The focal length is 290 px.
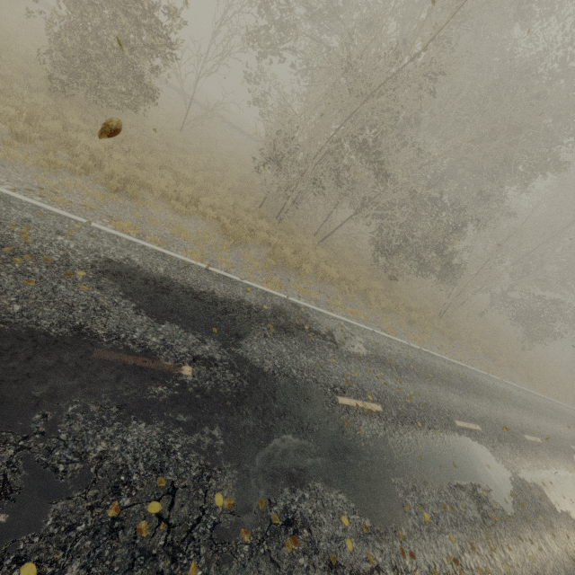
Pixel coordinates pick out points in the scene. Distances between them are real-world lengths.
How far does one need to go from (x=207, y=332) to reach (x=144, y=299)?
4.53 ft

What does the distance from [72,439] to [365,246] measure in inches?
806

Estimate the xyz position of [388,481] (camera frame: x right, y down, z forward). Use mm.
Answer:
(2002, 3835, 5695)

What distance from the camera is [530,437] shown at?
11547 millimetres

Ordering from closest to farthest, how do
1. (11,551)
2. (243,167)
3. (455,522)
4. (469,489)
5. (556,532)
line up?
(11,551) → (455,522) → (469,489) → (556,532) → (243,167)

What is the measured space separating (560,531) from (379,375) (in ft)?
20.5

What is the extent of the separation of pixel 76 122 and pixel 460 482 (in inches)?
617

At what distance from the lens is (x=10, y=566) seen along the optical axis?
2539 mm

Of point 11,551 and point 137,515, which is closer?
point 11,551

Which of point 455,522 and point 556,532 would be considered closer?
point 455,522

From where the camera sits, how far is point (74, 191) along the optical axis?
7.43m

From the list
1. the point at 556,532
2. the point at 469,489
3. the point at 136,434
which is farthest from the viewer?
the point at 556,532

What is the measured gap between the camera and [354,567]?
4.17 metres

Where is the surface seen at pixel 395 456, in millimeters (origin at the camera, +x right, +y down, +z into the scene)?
(2379, 3721, 6316)

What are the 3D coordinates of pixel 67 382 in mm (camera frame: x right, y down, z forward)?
(-2920, 1260, 3822)

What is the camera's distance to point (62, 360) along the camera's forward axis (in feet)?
13.1

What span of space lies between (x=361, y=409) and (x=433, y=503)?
7.22ft

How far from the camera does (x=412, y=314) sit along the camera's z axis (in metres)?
14.9

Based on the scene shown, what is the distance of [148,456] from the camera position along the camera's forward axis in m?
3.71

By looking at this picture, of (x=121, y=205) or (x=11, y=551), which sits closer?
(x=11, y=551)

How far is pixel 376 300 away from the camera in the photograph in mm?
14727

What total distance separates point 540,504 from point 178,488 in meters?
10.5

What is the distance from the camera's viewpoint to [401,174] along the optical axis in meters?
14.1
